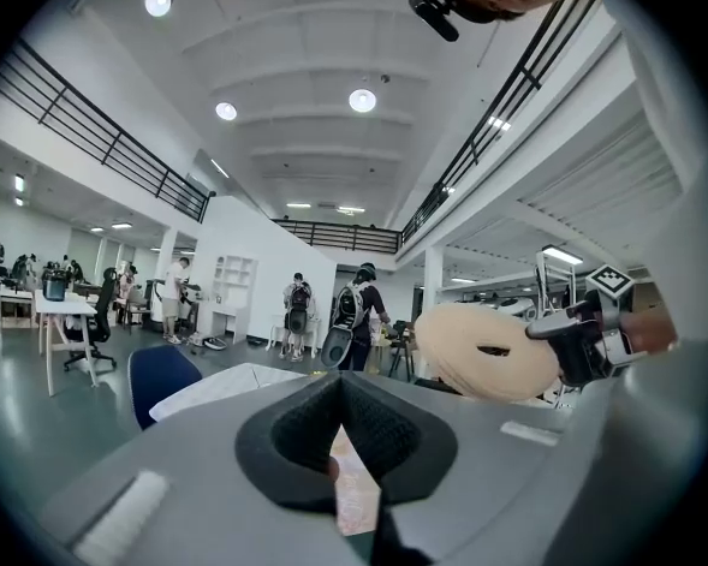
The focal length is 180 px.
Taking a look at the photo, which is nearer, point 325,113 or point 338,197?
point 325,113

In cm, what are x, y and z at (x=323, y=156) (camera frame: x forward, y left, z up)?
(519.2, 93.7, 413.5)

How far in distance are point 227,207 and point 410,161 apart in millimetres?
5316

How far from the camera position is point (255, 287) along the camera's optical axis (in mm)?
3717

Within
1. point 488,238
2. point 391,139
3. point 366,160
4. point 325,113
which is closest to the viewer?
point 488,238

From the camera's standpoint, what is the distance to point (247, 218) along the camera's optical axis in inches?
151.75

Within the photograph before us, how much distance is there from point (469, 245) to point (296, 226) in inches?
193.52

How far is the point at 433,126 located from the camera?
10.670 ft

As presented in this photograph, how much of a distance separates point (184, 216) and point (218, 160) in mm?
2040

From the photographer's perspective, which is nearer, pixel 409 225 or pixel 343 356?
pixel 343 356

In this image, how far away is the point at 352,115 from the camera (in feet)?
12.473

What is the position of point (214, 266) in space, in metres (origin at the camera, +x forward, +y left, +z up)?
(3.604, 3.268, 0.401)

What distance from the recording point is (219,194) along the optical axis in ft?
16.936

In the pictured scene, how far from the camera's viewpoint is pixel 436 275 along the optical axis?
3.091 metres

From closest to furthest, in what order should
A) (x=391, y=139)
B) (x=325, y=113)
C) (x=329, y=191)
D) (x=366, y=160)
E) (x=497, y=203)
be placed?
(x=497, y=203), (x=325, y=113), (x=391, y=139), (x=366, y=160), (x=329, y=191)

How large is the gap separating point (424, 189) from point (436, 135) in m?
1.871

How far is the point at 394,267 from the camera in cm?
557.3

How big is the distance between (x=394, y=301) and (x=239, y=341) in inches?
187.98

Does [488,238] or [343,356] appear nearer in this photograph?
[343,356]

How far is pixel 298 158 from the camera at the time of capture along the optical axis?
5.225 meters

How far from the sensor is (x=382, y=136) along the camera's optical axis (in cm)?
441.3

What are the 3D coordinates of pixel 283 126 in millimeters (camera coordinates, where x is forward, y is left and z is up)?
(4013, 1961, 4486)

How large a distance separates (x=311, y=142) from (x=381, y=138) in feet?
6.899
